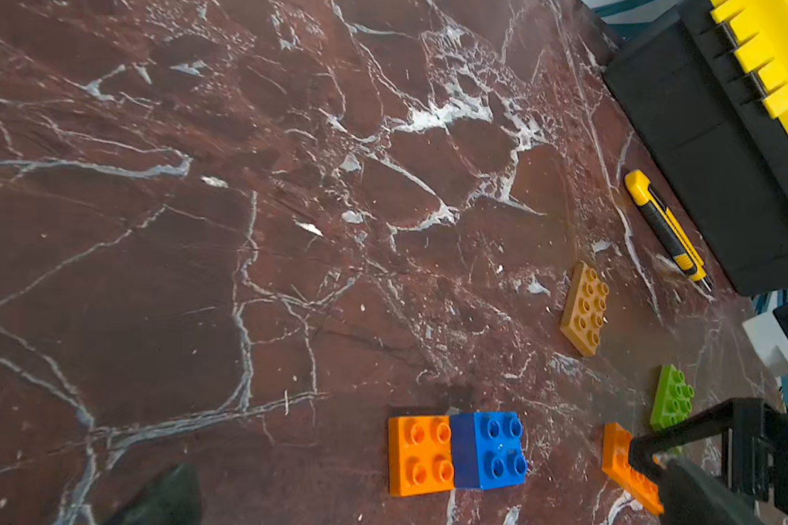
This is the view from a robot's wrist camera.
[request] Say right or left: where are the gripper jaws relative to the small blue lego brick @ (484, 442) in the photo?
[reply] Left.
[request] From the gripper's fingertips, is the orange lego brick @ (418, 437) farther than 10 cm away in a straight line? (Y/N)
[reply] Y.
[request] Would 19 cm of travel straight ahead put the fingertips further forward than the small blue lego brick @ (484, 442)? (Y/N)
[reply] Y.
